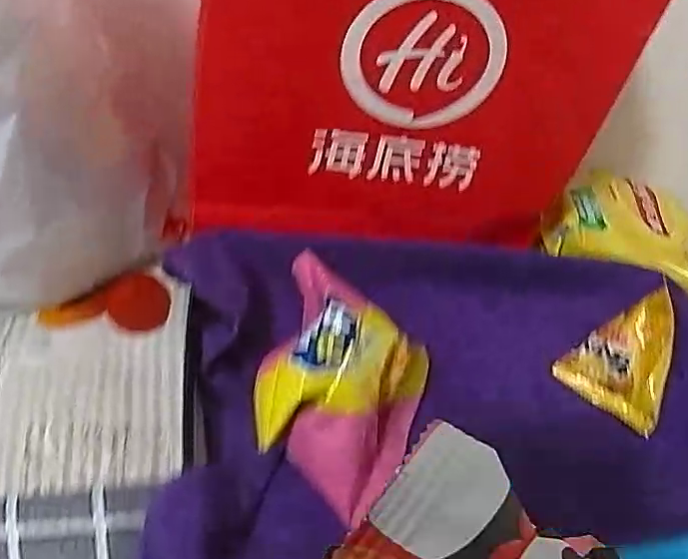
> Not the pixel distance, the real one: how far is the spot at pixel x=159, y=187 from the spot at pixel x=507, y=123 (cm)?
21.0
> what is distance of the spot at pixel x=183, y=182 to the camera
In cm, please.
40.0
> Give the depth of the spot at pixel x=159, y=187 relative to the camera. In cm, please.
37.2
> Out of the spot at pixel x=179, y=430 and the spot at pixel x=441, y=359, which is closer in?
spot at pixel x=179, y=430
> Guess how far the spot at pixel x=514, y=238 is from the lens. In cm, please.
38.6
> Distance of the spot at pixel x=507, y=123 from the lens (cm)?
32.8
> From where this photo was taken, how far away is the spot at pixel x=240, y=249 (cm)?
34.9
